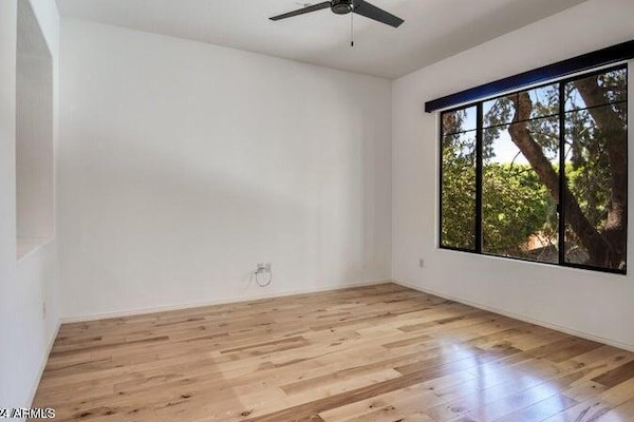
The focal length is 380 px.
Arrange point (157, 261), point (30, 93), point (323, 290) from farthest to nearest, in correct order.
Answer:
point (323, 290) > point (157, 261) > point (30, 93)

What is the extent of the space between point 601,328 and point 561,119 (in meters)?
1.84

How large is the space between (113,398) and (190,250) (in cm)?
195

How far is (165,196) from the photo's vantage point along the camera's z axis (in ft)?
12.8

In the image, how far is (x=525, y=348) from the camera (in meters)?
3.01

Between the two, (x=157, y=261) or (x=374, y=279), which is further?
(x=374, y=279)

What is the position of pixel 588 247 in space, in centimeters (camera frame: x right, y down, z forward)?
(237, 32, 331)

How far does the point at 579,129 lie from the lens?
10.9ft

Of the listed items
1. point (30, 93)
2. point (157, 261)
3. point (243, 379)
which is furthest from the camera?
point (157, 261)

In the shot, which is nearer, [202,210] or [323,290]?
[202,210]

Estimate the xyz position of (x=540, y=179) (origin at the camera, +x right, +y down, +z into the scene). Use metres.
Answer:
(2.18, -0.30, 3.68)

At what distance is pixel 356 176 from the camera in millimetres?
5100

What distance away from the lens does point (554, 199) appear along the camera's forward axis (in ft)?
11.7

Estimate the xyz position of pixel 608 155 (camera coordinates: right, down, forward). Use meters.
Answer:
(2.42, -0.46, 3.14)

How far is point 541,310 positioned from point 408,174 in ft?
7.48

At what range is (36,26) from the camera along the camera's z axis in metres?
2.47

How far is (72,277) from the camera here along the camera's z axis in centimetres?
355

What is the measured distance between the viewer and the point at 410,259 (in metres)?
5.09

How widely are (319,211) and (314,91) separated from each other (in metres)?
1.53

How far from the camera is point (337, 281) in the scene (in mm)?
4980

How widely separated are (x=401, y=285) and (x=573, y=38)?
3.35 meters

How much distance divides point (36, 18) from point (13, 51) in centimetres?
78

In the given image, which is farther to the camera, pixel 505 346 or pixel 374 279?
pixel 374 279
